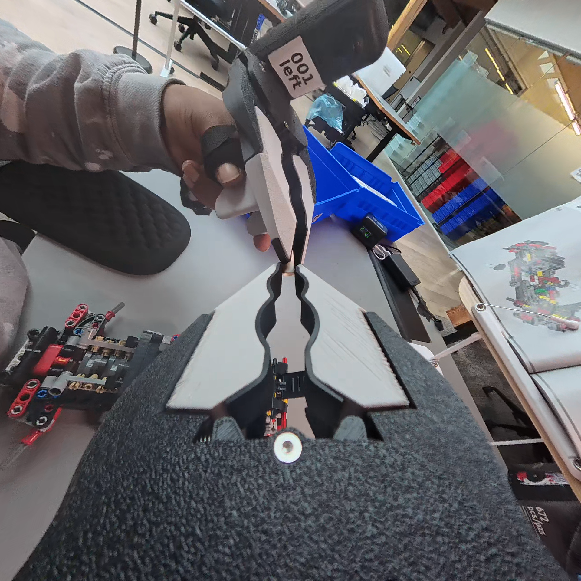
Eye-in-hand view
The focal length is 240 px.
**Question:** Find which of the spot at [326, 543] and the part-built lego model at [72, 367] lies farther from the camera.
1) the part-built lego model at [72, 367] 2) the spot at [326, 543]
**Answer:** 1

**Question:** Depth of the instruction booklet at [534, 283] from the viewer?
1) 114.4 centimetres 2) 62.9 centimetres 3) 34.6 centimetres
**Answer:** 3

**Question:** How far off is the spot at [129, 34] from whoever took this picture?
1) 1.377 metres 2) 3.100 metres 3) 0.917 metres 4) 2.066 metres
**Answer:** 4

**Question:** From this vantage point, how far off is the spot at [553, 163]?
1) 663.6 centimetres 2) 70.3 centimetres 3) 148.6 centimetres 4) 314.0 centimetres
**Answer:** 4

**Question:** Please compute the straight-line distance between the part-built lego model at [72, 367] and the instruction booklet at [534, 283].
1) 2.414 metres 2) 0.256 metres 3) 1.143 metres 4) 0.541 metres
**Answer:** 4

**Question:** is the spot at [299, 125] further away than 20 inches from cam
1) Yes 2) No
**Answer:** 2

